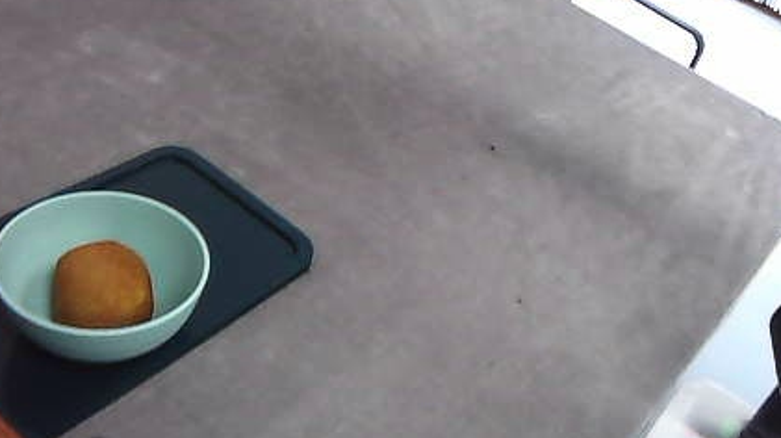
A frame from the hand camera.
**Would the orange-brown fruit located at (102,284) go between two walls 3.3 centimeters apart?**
No

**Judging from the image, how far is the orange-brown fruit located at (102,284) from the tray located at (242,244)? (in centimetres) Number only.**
13.0

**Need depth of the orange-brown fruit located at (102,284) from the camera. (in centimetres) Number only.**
50.0

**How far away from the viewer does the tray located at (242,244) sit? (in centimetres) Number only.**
61.4

